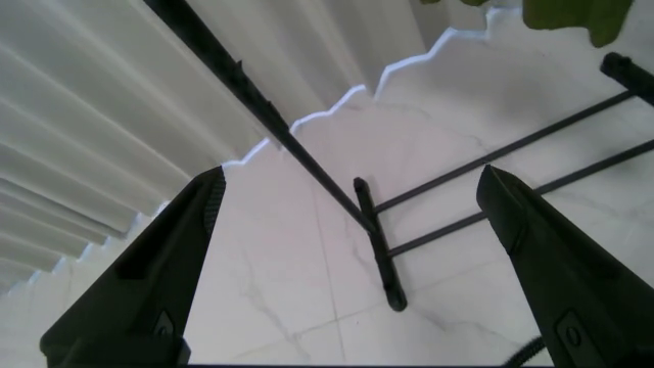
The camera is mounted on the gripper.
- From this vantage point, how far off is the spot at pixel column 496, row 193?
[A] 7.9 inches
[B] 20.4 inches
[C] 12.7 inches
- A
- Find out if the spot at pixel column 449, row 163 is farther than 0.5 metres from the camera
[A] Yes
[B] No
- A
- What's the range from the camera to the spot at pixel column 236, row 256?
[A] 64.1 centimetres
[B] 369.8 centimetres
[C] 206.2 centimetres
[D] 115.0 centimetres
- D
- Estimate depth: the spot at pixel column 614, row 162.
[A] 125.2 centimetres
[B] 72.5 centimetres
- B
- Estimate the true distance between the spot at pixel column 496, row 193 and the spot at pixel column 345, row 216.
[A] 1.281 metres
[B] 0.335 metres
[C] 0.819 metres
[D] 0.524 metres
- C
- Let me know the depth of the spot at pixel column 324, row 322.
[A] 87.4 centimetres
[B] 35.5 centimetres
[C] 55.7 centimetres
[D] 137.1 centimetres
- A
